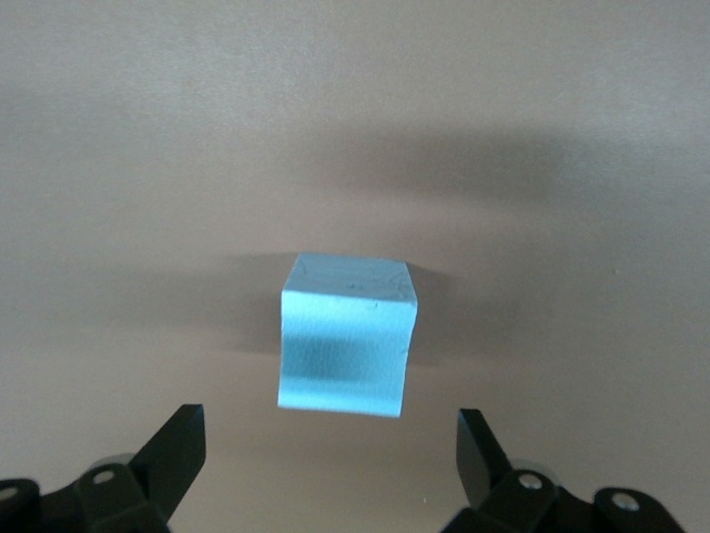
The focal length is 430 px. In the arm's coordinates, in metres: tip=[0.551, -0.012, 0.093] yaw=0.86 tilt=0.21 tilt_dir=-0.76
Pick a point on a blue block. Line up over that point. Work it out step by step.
Blue block: pixel (345, 339)
Where the gripper would land: (335, 391)
Offset right in the picture ~ 0.005 m
Offset up in the picture ~ 0.026 m
Picture right, in the arm's axes = (cos(yaw), sin(yaw)) = (cos(0.86), sin(0.86)) = (0.652, 0.758)
Picture up, in the arm's axes = (-sin(yaw), cos(yaw)) = (-0.758, 0.652)
Move = offset right * picture right + offset up * picture up = 0.005 * (0.652, 0.758) + 0.026 * (-0.758, 0.652) = (-0.016, 0.021) m
Goal = tip + move = (0.551, -0.012) + (-0.016, 0.021) = (0.535, 0.009) m
Length of the move = sqrt((-0.016)**2 + 0.021**2) = 0.026 m
Lined up already (within 0.02 m)? 0.026 >= 0.02, so no
